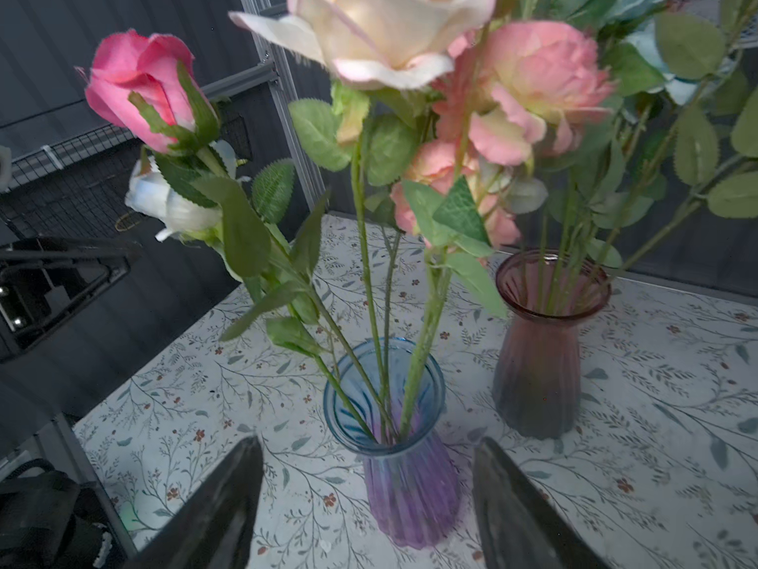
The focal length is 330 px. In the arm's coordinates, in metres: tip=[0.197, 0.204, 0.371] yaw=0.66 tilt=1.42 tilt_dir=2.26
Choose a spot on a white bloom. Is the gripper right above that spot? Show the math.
White bloom: at (376, 26)
Where the gripper would land: below the image
Gap right in the image ≈ 0.024 m
Gap up in the image ≈ 0.088 m
Image right, in the arm's axes = (cos(yaw), sin(yaw)) = (cos(0.66), sin(0.66)) = (0.790, 0.613)
Image up, in the arm's axes = (-sin(yaw), cos(yaw)) = (-0.613, 0.790)
Move = gap right × image right + gap up × image up = 0.024 × (0.790, 0.613) + 0.088 × (-0.613, 0.790) = (-0.035, 0.084) m
New position = tip + move = (0.197, 0.204) + (-0.035, 0.084) = (0.162, 0.288) m
Distance to move = √((-0.035)² + 0.084²) = 0.091 m
Lined up (within 0.02 m)? 0.091 ≥ 0.02, so no
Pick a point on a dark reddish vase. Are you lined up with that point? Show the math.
Dark reddish vase: at (538, 365)
Where the gripper would land: below the image
Gap right in the image ≈ 0.141 m
Gap up in the image ≈ 0.180 m
Image right, in the arm's axes = (cos(yaw), sin(yaw)) = (cos(0.66), sin(0.66)) = (0.790, 0.613)
Image up, in the arm's axes = (-sin(yaw), cos(yaw)) = (-0.613, 0.790)
Move = gap right × image right + gap up × image up = 0.141 × (0.790, 0.613) + 0.180 × (-0.613, 0.790) = (0.001, 0.229) m
New position = tip + move = (0.197, 0.204) + (0.001, 0.229) = (0.198, 0.433) m
Distance to move = √(0.001² + 0.229²) = 0.229 m
Lined up (within 0.02 m)? 0.229 ≥ 0.02, so no
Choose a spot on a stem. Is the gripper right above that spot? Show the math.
Stem: at (333, 381)
Where the gripper would land: below the image
Gap right in the image ≈ -0.053 m
Gap up in the image ≈ 0.124 m
Image right, in the arm's axes = (cos(yaw), sin(yaw)) = (cos(0.66), sin(0.66)) = (0.790, 0.613)
Image up, in the arm's axes = (-sin(yaw), cos(yaw)) = (-0.613, 0.790)
Move = gap right × image right + gap up × image up = -0.053 × (0.790, 0.613) + 0.124 × (-0.613, 0.790) = (-0.118, 0.065) m
New position = tip + move = (0.197, 0.204) + (-0.118, 0.065) = (0.079, 0.269) m
Distance to move = √((-0.118)² + 0.065²) = 0.135 m
Lined up (within 0.02 m)? 0.135 ≥ 0.02, so no
